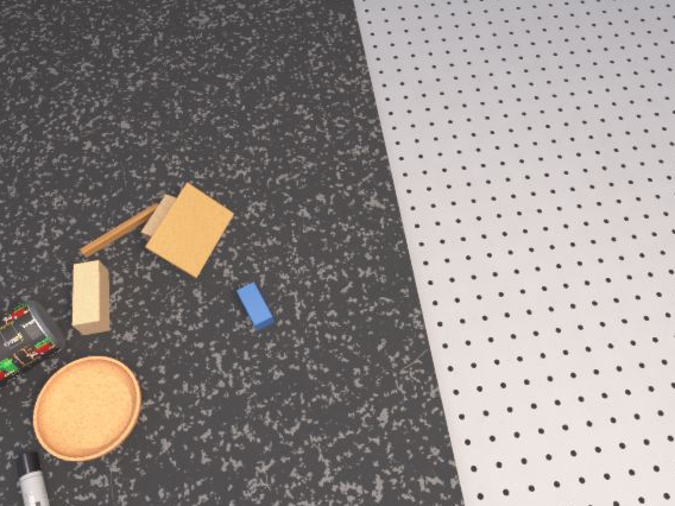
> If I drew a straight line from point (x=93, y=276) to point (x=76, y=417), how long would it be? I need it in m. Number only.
0.159
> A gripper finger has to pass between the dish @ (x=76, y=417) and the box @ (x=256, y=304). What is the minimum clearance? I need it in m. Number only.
0.139
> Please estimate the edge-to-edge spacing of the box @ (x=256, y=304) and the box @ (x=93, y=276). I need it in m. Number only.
0.154
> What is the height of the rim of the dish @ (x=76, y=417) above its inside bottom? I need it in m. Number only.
0.020
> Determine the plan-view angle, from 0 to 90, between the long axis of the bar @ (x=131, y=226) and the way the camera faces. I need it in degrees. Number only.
52
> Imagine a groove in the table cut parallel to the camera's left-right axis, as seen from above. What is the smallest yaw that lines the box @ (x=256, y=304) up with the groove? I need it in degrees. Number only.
61
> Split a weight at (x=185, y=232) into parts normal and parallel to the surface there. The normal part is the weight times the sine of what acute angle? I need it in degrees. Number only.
57
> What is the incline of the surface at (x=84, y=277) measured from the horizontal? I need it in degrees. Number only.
0
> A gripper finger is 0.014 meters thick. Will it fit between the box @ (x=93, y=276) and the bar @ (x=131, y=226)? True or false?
true
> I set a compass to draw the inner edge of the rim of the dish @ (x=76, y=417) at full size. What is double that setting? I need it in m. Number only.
0.104
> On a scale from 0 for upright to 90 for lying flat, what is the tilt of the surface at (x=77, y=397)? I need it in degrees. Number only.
90
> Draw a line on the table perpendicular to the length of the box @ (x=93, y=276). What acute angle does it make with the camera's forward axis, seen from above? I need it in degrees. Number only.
79
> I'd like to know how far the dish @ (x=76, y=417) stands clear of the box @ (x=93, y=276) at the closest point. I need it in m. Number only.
0.038
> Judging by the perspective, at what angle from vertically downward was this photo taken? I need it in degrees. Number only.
28
